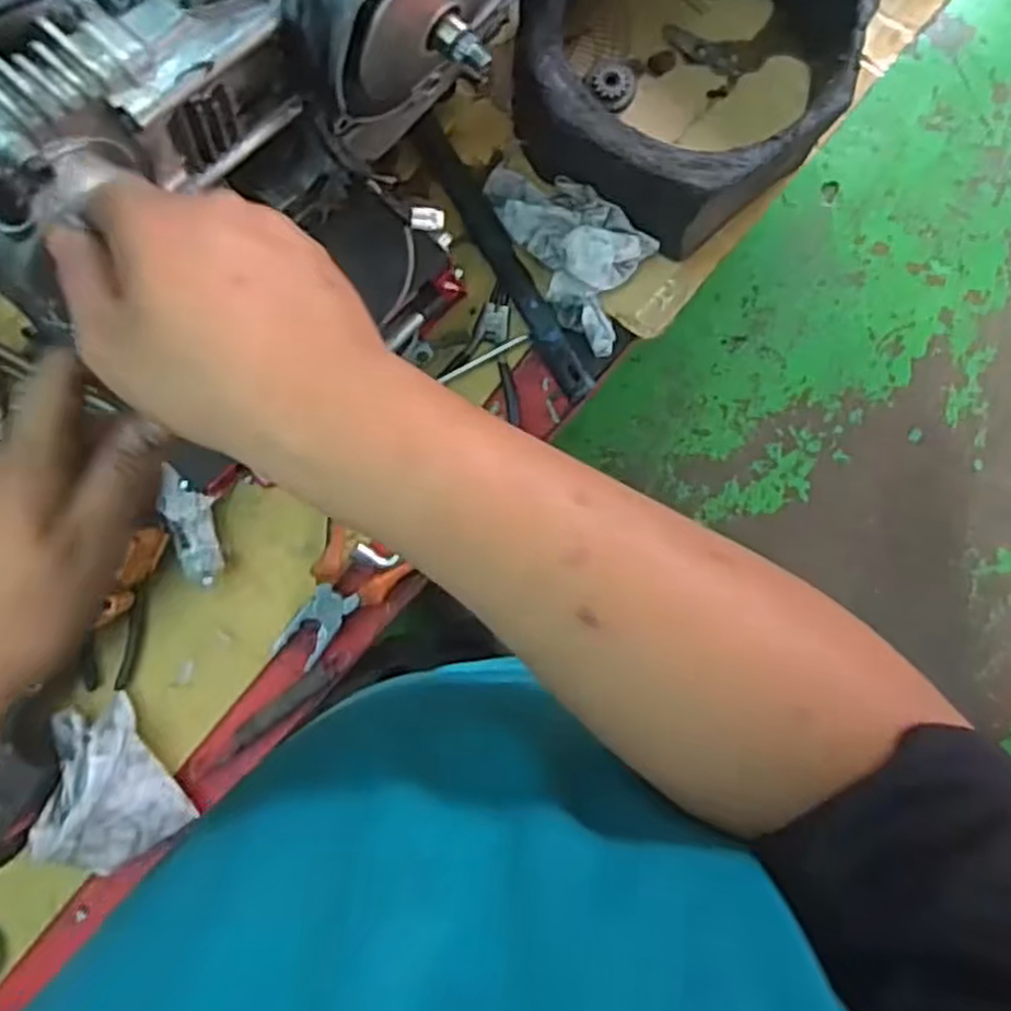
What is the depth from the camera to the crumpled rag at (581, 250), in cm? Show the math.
Edges: (486, 193), (614, 327)
True size across the view ≈ 15.3 cm
Size in the image = √((614 - 486)² + (327 - 193)²) = 185 px
Focal length ≈ 830 px
Distance = focal length · true size / size in the image = 830 · 15.3 / 185 = 68.6 cm
